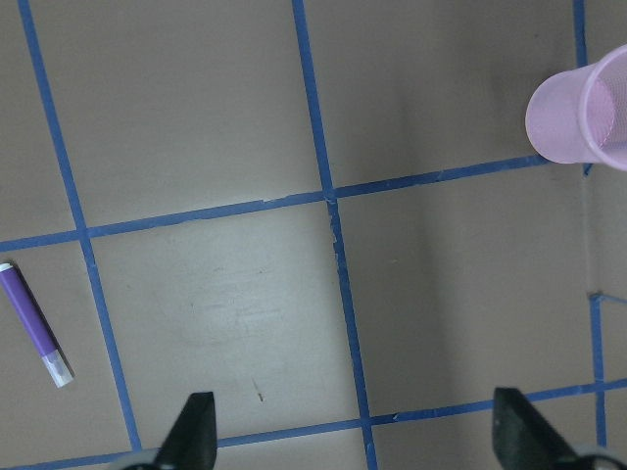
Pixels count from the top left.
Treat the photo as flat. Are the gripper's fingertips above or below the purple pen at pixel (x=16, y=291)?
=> Below
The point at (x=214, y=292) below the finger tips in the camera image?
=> No
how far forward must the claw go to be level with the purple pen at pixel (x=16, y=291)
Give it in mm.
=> Around 272 millimetres
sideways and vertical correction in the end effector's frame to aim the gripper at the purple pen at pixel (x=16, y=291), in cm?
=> Left by 30.3 centimetres, down by 2.6 centimetres
